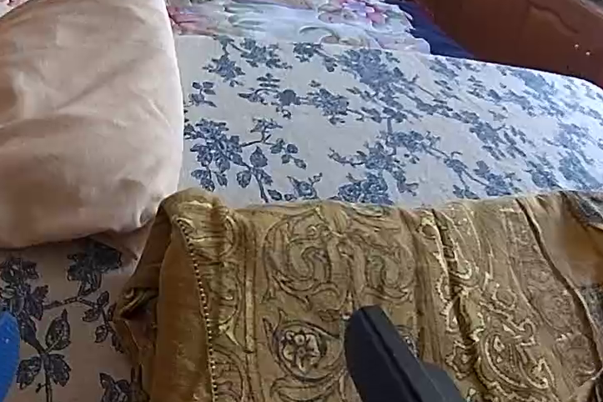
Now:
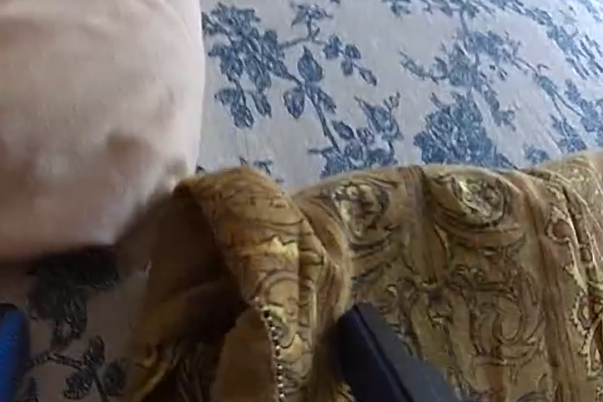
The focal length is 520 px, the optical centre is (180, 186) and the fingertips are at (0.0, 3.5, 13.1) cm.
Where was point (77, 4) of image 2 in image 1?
[107, 110]
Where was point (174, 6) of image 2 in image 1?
[165, 115]
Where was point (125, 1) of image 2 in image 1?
[135, 110]
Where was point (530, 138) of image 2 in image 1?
[429, 200]
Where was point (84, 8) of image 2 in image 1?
[111, 112]
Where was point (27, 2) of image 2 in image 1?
[78, 107]
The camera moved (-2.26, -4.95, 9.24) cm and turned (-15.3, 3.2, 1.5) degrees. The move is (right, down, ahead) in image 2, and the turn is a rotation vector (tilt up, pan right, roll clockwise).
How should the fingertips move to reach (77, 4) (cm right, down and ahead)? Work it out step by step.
Same point in image 1: (107, 110)
Lens distortion: too large to triangulate
Estimated depth ≈ 13.9 cm
Right of the camera ≈ -2.9 cm
Down from the camera ≈ -5.2 cm
From the fingertips = (right, down, depth) - fingertips = (-2.9, -5.2, 13.9) - (0.0, 3.5, 13.1) = (-2.9, -8.7, 0.8) cm
Between the fingers? no
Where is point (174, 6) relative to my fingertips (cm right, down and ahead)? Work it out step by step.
Same point in image 1: (165, 115)
Lens distortion: small
Without the rotation = (165, 115) rotated by (15.3, -3.2, -1.5) degrees = (129, -35)
Shift in x = 129 - 174 = -45 px
Pixels from centre = 129 - 180 = -51 px
Depth = (focal length × move right - pixels from centre × move ahead) / shift = (520 × (-2.26) - (-51) × 9.24) / (-45) = (-1175.2 - (-471.24)) / (-45) = -703.96 / (-45) = 15.6 cm
Right of the camera ≈ -0.2 cm
Down from the camera ≈ -5.6 cm
From the fingertips = (right, down, depth) - fingertips = (-0.2, -5.6, 15.6) - (0.0, 3.5, 13.1) = (-0.2, -9.1, 2.5) cm
Between the fingers? no
